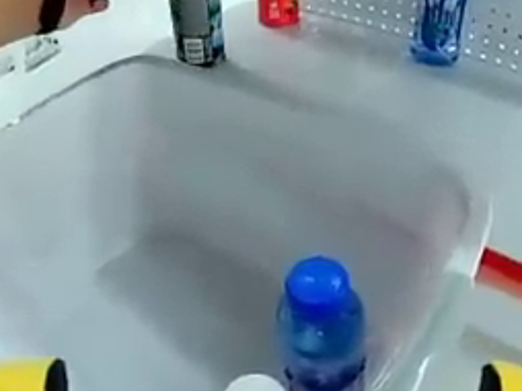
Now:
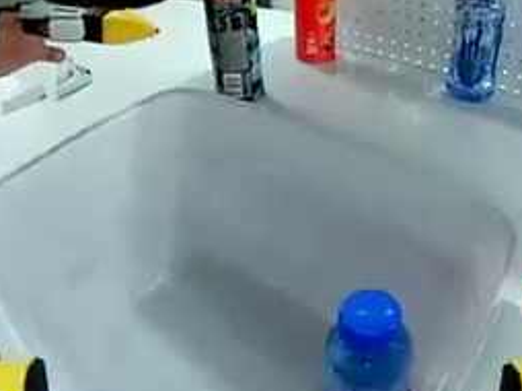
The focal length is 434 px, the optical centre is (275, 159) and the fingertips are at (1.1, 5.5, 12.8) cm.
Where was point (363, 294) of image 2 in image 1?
[311, 262]
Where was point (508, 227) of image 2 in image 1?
[464, 194]
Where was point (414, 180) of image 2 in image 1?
[367, 146]
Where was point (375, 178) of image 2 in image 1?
[328, 144]
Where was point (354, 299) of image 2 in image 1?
[301, 267]
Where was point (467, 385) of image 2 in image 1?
[416, 352]
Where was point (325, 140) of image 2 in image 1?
[279, 106]
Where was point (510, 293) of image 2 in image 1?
[462, 260]
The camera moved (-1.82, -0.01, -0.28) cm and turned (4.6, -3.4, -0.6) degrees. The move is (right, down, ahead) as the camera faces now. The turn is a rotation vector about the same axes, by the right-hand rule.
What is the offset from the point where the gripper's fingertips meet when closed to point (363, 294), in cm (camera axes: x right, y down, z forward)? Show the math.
Match in image 1: (311, 262)
Lens distortion: too large to triangulate
Estimated depth ≈ 26.2 cm
Right of the camera ≈ 5.5 cm
Down from the camera ≈ 8.5 cm
From the fingertips = (right, down, depth) - fingertips = (5.5, 8.5, 26.2) - (1.1, 5.5, 12.8) = (4.4, 3.0, 13.4) cm
Between the fingers? no
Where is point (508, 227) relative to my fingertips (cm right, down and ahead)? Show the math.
Match in image 1: (464, 194)
Lens distortion: too large to triangulate
Estimated depth ≈ 26.9 cm
Right of the camera ≈ 16.2 cm
Down from the camera ≈ 4.7 cm
From the fingertips = (right, down, depth) - fingertips = (16.2, 4.7, 26.9) - (1.1, 5.5, 12.8) = (15.1, -0.8, 14.1) cm
Between the fingers? no
